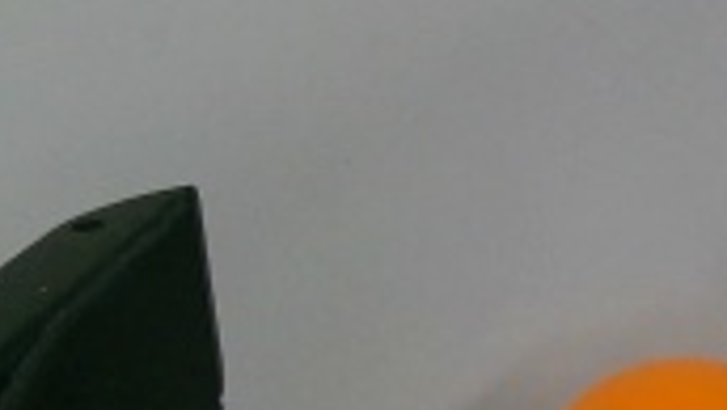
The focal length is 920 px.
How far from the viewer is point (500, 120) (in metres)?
0.175

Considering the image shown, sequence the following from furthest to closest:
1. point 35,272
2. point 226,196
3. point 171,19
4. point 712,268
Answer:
point 171,19 > point 226,196 > point 712,268 > point 35,272

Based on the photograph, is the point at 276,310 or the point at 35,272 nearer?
the point at 35,272

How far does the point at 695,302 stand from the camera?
14.7 cm

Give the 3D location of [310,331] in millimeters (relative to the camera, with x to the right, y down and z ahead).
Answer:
(-8, 20, 152)

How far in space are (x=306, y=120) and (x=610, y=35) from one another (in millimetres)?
65

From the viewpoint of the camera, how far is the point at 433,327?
0.150 m

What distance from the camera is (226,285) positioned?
0.159 meters

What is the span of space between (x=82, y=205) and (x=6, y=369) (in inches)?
4.22

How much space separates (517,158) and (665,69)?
3.9cm

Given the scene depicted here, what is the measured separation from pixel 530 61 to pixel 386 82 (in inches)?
1.15

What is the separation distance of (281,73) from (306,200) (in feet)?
0.105

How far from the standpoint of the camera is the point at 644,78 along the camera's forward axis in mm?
178

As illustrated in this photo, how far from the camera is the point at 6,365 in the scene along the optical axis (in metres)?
0.069

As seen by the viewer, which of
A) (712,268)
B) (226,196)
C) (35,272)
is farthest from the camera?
(226,196)

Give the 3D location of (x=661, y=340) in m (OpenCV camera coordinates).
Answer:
(0.048, 0.022, 0.144)

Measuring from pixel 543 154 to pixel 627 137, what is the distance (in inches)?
0.67

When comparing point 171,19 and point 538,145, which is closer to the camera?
point 538,145

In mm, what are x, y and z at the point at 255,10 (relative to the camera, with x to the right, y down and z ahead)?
(-21, -40, 199)

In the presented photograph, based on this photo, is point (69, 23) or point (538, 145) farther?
point (69, 23)

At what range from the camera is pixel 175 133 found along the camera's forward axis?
0.181m

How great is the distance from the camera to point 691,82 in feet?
0.579

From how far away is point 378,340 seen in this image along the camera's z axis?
15.0 cm
